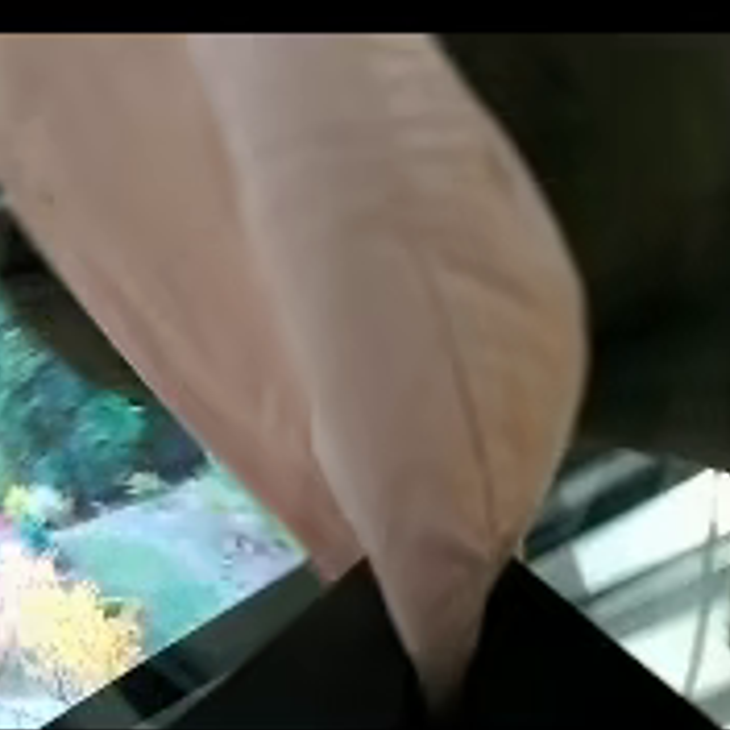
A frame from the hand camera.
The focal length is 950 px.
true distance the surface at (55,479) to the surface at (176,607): 0.093 m.
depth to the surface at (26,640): 0.524 m.
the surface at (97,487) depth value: 0.478 m.
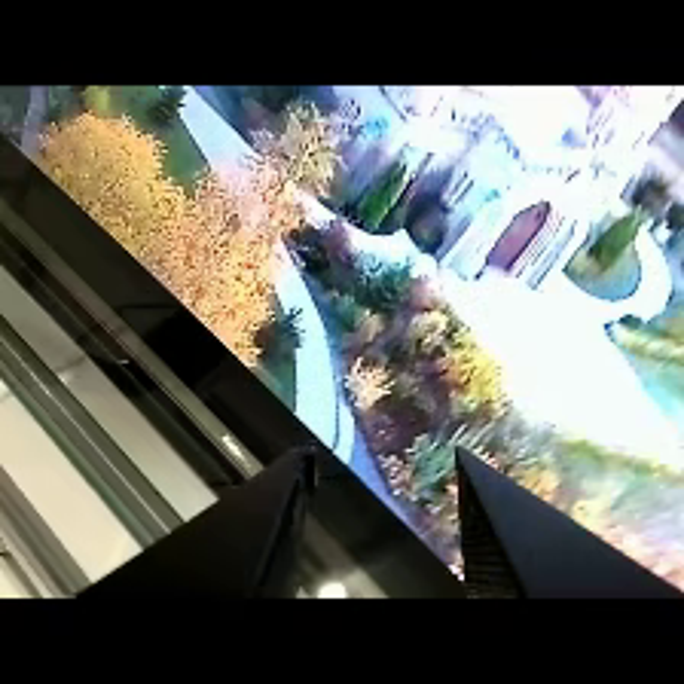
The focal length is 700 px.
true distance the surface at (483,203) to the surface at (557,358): 0.075 m.
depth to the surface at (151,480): 0.366 m.
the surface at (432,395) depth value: 0.314 m.
